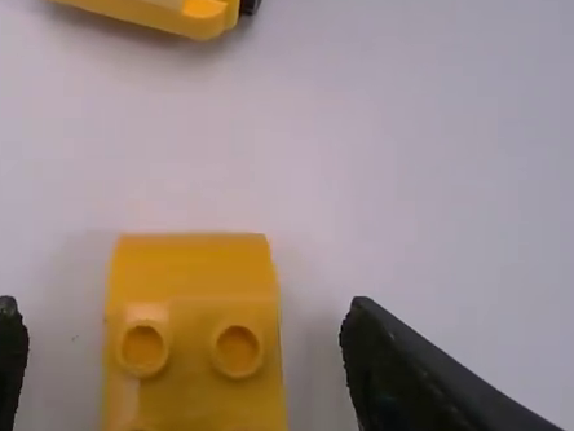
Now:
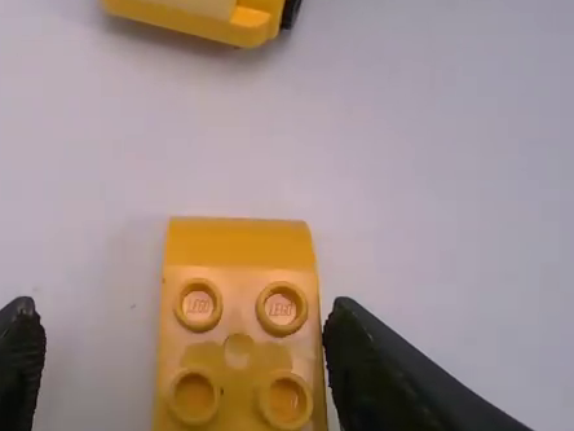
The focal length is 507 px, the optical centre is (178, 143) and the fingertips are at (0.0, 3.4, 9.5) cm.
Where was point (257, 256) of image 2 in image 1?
[206, 287]
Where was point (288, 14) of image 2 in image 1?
[249, 1]
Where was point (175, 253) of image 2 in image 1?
[121, 282]
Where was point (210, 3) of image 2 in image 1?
out of view
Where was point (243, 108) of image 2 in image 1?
[199, 105]
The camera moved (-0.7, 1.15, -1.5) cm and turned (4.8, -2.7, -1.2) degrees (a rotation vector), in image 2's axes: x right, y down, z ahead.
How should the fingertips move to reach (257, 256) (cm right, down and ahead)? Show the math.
Match in image 1: (206, 287)
Lens distortion: small
Without the rotation = (206, 287) rotated by (-4.8, 2.7, 1.2) degrees = (228, 336)
Shift in y = 336 - 256 = 80 px
Pixels from centre = 336 - 143 = 193 px
Depth = (focal length * move down - pixels from centre * move ahead) / shift = (507 * 1.15 - 193 * (-1.5)) / 80 = (583.05 - (-289.5)) / 80 = 872.55 / 80 = 10.9 cm
Right of the camera = (x - centre x) * depth / focal length = (257 - 178) * 10.9 / 507 = 1.7 cm
Down from the camera = (y - centre y) * depth / focal length = (256 - 143) * 10.9 / 507 = 2.4 cm
Offset = (right, down, depth) - fingertips = (1.7, 2.4, 10.9) - (0.0, 3.4, 9.5) = (1.7, -1.0, 1.4) cm
Between the fingers? no
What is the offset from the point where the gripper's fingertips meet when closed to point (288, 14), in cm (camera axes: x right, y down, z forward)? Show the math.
Match in image 1: (249, 1)
Lens distortion: small
Without the rotation = (249, 1) rotated by (-4.8, 2.7, 1.2) degrees = (274, 47)
Shift in y = 47 - 14 = 33 px
Pixels from centre = 47 - 143 = -96 px
Depth = (focal length * move down - pixels from centre * move ahead) / shift = (507 * 1.15 - (-96) * (-1.5)) / 33 = (583.05 - 144) / 33 = 439.05 / 33 = 13.3 cm
Right of the camera = (x - centre x) * depth / focal length = (288 - 178) * 13.3 / 507 = 2.9 cm
Down from the camera = (y - centre y) * depth / focal length = (14 - 143) * 13.3 / 507 = -3.4 cm
Offset = (right, down, depth) - fingertips = (2.9, -3.4, 13.3) - (0.0, 3.4, 9.5) = (2.9, -6.8, 3.8) cm
Between the fingers? no
